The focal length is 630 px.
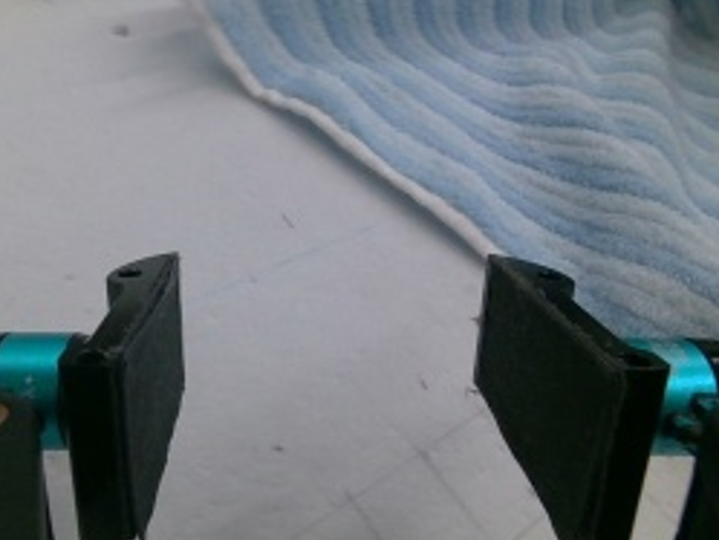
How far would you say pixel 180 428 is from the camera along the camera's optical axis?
124 millimetres

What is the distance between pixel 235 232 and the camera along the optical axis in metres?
0.16

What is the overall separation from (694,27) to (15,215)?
30.4cm

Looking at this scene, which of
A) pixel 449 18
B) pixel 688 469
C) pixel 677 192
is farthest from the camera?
pixel 449 18

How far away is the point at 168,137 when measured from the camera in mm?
181

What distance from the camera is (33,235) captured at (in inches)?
5.68

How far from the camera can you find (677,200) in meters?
0.21

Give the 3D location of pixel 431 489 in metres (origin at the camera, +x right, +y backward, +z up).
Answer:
(0.014, -0.132, -0.045)

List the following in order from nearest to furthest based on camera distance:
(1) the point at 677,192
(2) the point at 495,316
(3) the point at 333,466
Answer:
(2) the point at 495,316 → (3) the point at 333,466 → (1) the point at 677,192

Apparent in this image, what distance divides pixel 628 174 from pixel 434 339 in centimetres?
9.3

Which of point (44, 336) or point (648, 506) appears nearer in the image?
point (44, 336)

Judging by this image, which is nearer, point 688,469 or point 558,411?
point 558,411

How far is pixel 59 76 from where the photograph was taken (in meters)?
0.19

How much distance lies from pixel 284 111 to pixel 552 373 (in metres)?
0.14

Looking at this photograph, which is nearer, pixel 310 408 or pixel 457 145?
pixel 310 408

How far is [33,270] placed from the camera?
0.453 feet

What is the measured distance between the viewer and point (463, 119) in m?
0.23

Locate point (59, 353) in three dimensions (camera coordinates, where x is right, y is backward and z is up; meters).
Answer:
(-0.037, -0.073, -0.010)

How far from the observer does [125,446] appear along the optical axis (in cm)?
6.9

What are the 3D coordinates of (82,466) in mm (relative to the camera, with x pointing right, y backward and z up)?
(-32, -69, -23)

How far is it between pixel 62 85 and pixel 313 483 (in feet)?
0.47

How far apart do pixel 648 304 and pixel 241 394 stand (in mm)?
119

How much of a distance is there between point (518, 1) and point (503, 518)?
20.1 centimetres
